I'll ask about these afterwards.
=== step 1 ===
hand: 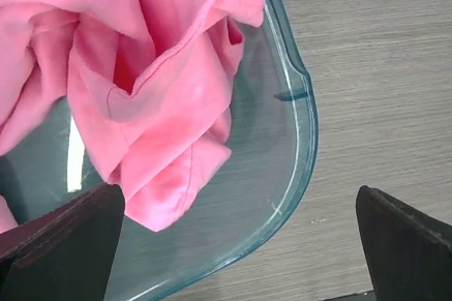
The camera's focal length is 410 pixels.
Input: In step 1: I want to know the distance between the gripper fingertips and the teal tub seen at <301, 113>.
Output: 0.074 m
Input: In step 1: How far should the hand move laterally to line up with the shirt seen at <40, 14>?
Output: 0.082 m to the left
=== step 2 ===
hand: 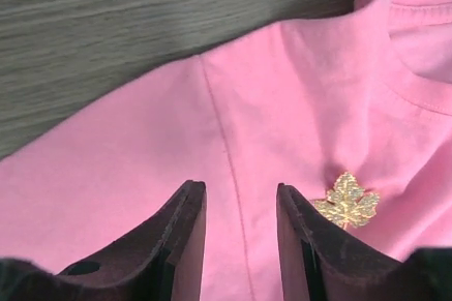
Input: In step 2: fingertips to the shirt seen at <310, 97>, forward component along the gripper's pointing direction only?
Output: 0.075 m
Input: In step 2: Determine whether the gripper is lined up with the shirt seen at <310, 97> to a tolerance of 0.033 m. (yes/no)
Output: no
